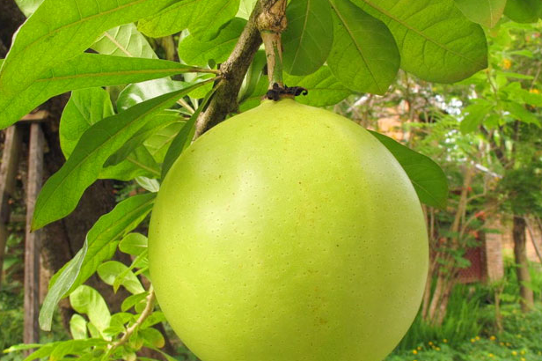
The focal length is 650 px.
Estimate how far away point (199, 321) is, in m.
0.38
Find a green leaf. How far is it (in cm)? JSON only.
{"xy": [5, 108], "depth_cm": 40.6}
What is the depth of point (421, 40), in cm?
45.4
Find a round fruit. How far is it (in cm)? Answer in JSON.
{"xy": [289, 247], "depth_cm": 36.5}
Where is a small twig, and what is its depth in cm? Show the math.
Pixel: (138, 320)
Edge pixels: (112, 350), (153, 287)
Span in pixels = sqrt((153 - 112)**2 + (350 - 287)**2) = 75 px
Actual span ~ 6.4 cm
Depth = focal length * actual span / span in pixels = 650 * 6.4 / 75 = 55.5 cm
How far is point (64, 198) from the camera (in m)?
0.44
